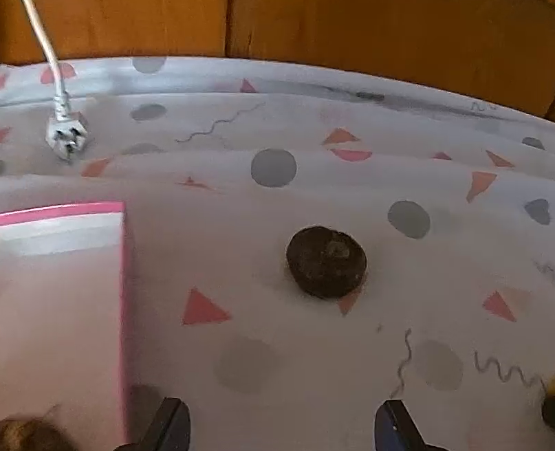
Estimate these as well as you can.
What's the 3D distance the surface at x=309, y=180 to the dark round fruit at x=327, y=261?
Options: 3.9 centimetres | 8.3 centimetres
8.3 centimetres
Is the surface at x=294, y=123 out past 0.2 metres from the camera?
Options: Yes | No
Yes
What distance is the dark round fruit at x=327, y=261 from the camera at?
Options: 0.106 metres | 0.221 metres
0.221 metres
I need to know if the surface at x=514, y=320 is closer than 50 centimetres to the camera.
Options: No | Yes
Yes
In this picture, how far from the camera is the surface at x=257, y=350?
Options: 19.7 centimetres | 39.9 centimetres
19.7 centimetres
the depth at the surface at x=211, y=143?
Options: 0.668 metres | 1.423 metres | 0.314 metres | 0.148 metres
0.314 metres
